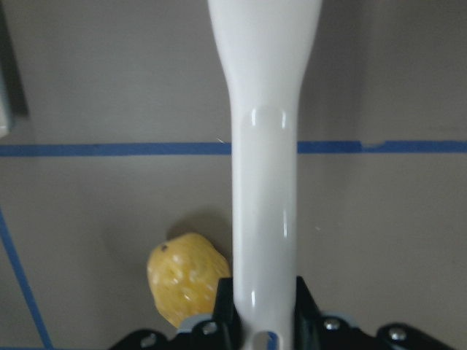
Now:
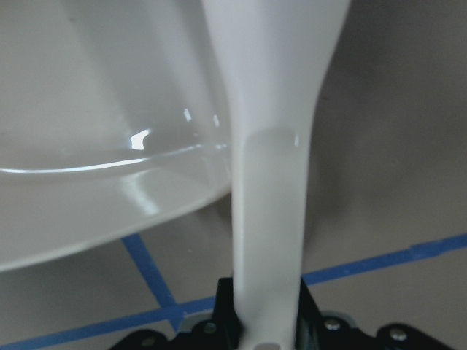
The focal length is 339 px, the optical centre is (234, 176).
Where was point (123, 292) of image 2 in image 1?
[29, 337]
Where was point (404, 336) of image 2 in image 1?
on the gripper
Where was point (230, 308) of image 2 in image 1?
on the gripper
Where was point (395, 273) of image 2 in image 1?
out of view
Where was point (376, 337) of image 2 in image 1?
on the gripper
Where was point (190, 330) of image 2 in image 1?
on the gripper
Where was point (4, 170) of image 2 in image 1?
out of view
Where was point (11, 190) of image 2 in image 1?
out of view
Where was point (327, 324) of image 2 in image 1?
on the gripper
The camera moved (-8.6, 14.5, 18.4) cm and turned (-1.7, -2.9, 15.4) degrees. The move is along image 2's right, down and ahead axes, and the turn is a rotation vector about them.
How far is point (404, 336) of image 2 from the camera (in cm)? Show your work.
Match in image 1: it moves with the camera, so can't triangulate
Depth by eye ≈ 10.2 cm
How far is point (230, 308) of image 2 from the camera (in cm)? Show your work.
Match in image 1: it moves with the camera, so can't triangulate
Depth by eye ≈ 12.9 cm
